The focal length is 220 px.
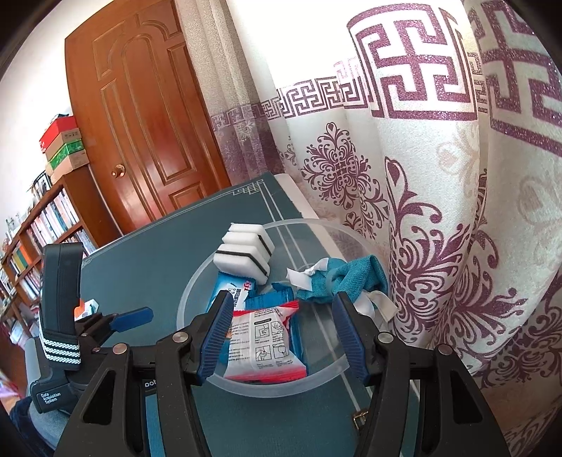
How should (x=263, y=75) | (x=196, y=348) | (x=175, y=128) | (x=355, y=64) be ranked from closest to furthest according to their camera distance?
(x=196, y=348) → (x=355, y=64) → (x=263, y=75) → (x=175, y=128)

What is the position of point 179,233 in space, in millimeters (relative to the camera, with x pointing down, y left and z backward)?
(-11, 232, -451)

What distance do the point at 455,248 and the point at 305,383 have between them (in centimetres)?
12.7

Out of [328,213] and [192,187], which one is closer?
[328,213]

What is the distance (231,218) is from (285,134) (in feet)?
0.75

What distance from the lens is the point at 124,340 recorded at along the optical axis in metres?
0.23

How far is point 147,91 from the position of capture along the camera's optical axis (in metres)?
0.71

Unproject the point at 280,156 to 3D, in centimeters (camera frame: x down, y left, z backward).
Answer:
(-20.8, 0.3, -52.6)

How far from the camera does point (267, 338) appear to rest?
0.483ft

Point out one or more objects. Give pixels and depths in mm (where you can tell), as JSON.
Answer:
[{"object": "blue cracker packet", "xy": [233, 287]}, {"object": "clear plastic bowl", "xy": [316, 382]}, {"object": "red-edged white sachet", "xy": [262, 344], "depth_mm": 145}, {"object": "white sponge", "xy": [246, 251], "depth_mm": 240}, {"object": "white bow", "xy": [365, 305], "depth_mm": 139}]

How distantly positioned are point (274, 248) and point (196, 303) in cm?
12.1

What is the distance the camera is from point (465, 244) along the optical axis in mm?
80

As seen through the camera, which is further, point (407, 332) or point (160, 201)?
point (160, 201)

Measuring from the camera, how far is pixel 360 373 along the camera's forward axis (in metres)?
0.07

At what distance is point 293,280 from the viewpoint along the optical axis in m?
0.20

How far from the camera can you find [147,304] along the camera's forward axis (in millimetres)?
289

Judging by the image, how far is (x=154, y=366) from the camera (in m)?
0.06

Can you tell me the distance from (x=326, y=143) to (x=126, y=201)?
1147 mm
